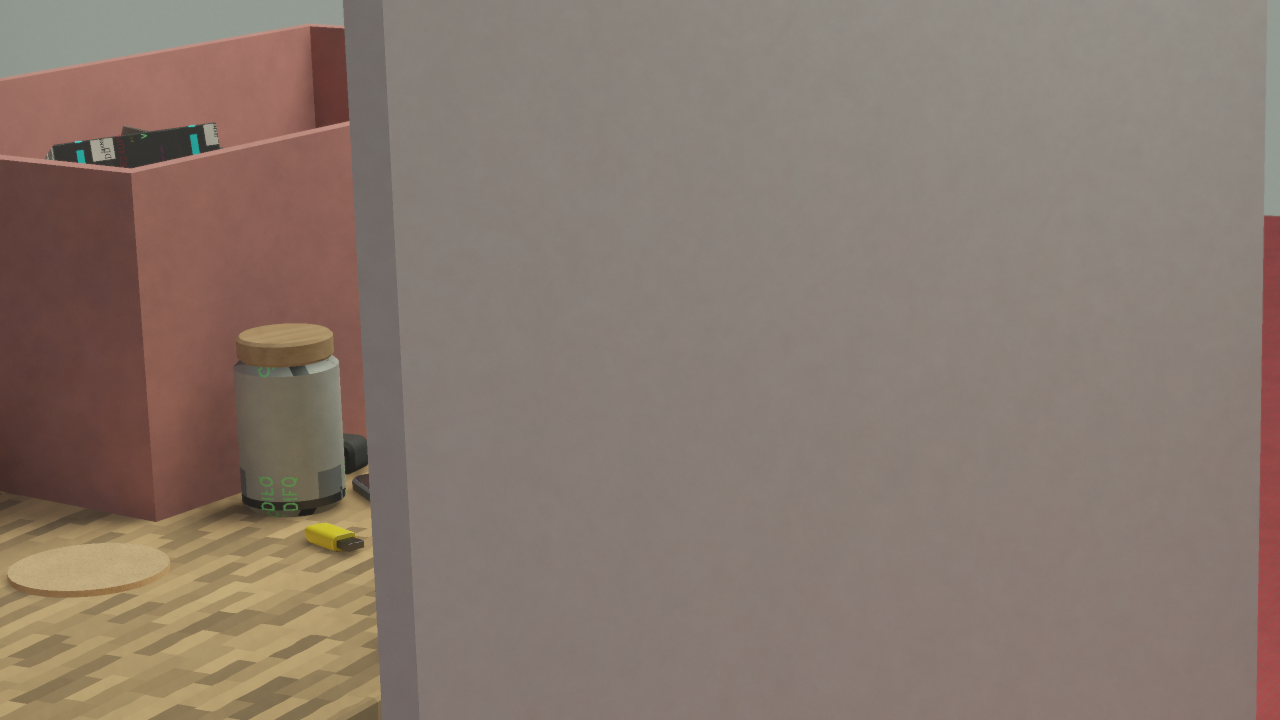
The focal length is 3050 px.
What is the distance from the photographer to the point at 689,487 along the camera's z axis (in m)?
1.571

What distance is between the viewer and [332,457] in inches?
74.70

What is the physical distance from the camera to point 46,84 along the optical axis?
230.0cm

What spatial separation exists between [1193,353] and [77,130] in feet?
2.835

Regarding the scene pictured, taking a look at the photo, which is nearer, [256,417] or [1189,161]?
[256,417]

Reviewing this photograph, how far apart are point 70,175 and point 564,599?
56.7 centimetres

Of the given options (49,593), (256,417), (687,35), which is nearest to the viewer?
(687,35)

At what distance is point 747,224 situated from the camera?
160.6 centimetres

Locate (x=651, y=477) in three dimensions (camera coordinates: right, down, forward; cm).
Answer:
(0.6, 5.9, 153.3)

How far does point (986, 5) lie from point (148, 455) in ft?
1.926

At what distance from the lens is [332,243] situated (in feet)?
6.561

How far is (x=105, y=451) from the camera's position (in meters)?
1.910

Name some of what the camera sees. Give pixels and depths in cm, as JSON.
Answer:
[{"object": "coaster", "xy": [88, 570], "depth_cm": 178.7}, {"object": "jar", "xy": [289, 420], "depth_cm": 187.7}]

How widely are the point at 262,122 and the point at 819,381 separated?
0.917 metres

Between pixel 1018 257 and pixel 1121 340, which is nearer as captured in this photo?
pixel 1018 257

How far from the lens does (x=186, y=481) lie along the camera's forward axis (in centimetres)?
191.4

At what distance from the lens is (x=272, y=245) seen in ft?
6.409

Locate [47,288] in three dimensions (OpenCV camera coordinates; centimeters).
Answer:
(-37.1, -4.5, 191.1)
